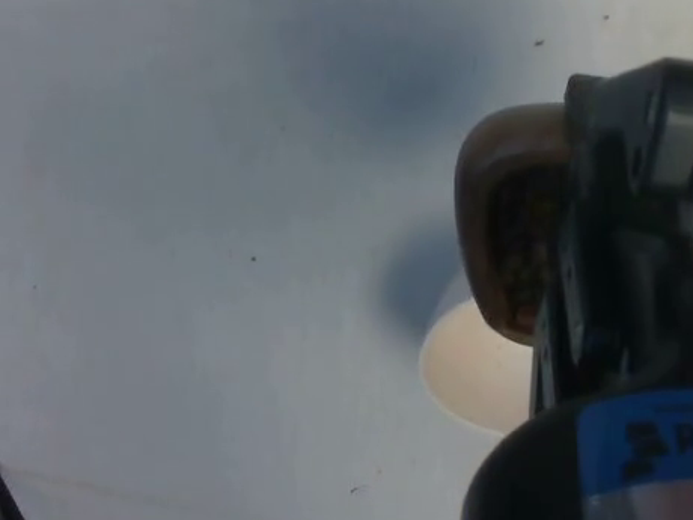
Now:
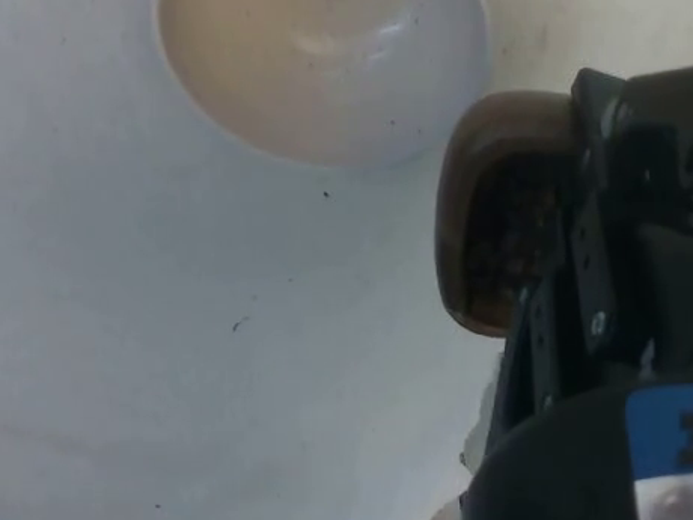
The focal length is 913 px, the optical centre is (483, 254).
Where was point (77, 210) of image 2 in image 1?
[260, 403]
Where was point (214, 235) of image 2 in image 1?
[365, 430]
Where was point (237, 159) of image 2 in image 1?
[407, 384]
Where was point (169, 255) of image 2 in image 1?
[321, 439]
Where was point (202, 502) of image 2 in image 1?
out of view
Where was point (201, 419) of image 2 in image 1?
out of view
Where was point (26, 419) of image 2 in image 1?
out of view
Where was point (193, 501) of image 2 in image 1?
out of view
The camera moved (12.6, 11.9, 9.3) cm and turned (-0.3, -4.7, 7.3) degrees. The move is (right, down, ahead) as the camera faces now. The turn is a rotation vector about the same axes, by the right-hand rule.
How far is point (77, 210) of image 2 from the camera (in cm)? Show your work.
In image 1: (260, 403)
Lens distortion: small
With the camera's turn undone = (260, 403) rotated by (0.3, 4.7, -7.3) degrees = (358, 418)
Parallax in x = 358 − 77 = 281 px
Pixels from centre = 358 − 483 = -125 px
Depth = (focal length × move right − pixels from centre × move ahead) ÷ parallax = (913 × 12.6 − (-125) × 9.3) ÷ 281 = (11503.8 − (-1162.5)) ÷ 281 = 12666.3 ÷ 281 = 45.1 cm
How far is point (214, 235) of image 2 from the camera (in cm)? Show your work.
In image 1: (365, 430)
Lens distortion: small
With the camera's turn undone = (365, 430) rotated by (0.3, 4.7, -7.3) degrees = (463, 433)
Parallax in x = 463 − 214 = 249 px
Pixels from centre = 463 − 483 = -20 px
Depth = (focal length × move right − pixels from centre × move ahead) ÷ parallax = (913 × 12.6 − (-20) × 9.3) ÷ 249 = (11503.8 − (-186)) ÷ 249 = 11689.8 ÷ 249 = 46.9 cm
